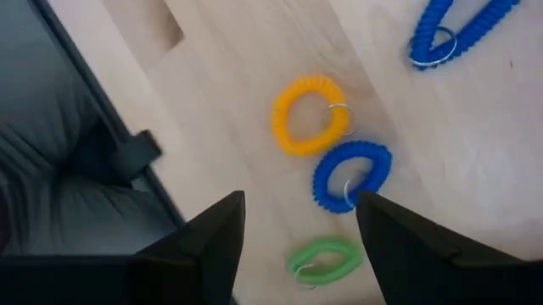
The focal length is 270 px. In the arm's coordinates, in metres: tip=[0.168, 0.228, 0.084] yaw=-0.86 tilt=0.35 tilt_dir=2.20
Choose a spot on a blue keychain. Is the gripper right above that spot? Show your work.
Blue keychain: at (351, 176)
Spot straight below the gripper: (328, 147)
Offset right in the image: about 0.016 m
Offset up in the image: about -0.019 m
Image right, in the arm's axes = (cos(yaw), sin(yaw)) = (cos(-0.86), sin(-0.86)) = (0.652, -0.758)
Image up, in the arm's axes = (-sin(yaw), cos(yaw)) = (0.758, 0.652)
Move = offset right * image right + offset up * image up = 0.016 * (0.652, -0.758) + (-0.019) * (0.758, 0.652) = (-0.004, -0.025) m
Goal = tip + move = (0.168, 0.228) + (-0.004, -0.025) = (0.164, 0.203) m
Distance to move = sqrt((-0.004)^2 + (-0.025)^2) = 0.025 m
Lined up (within 0.02 m)? 0.025 >= 0.02, so no
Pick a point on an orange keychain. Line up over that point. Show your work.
Orange keychain: at (306, 114)
Spot straight below the gripper: (328, 147)
Offset right in the image: about -0.016 m
Offset up in the image: about 0.020 m
Image right, in the arm's axes = (cos(yaw), sin(yaw)) = (cos(-0.86), sin(-0.86)) = (0.652, -0.758)
Image up, in the arm's axes = (-sin(yaw), cos(yaw)) = (0.758, 0.652)
Move = offset right * image right + offset up * image up = -0.016 * (0.652, -0.758) + 0.020 * (0.758, 0.652) = (0.005, 0.025) m
Goal = tip + move = (0.168, 0.228) + (0.005, 0.025) = (0.173, 0.253) m
Distance to move = sqrt(0.005^2 + 0.025^2) = 0.025 m
Lined up already (within 0.02 m)? 0.025 >= 0.02, so no
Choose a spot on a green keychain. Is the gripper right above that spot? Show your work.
Green keychain: at (323, 259)
Spot straight below the gripper: (328, 147)
Offset right in the image: about 0.002 m
Offset up in the image: about -0.086 m
Image right, in the arm's axes = (cos(yaw), sin(yaw)) = (cos(-0.86), sin(-0.86)) = (0.652, -0.758)
Image up, in the arm's axes = (-sin(yaw), cos(yaw)) = (0.758, 0.652)
Move = offset right * image right + offset up * image up = 0.002 * (0.652, -0.758) + (-0.086) * (0.758, 0.652) = (-0.064, -0.058) m
Goal = tip + move = (0.168, 0.228) + (-0.064, -0.058) = (0.104, 0.170) m
Distance to move = sqrt((-0.064)^2 + (-0.058)^2) = 0.086 m
Lined up (within 0.02 m)? 0.086 >= 0.02, so no
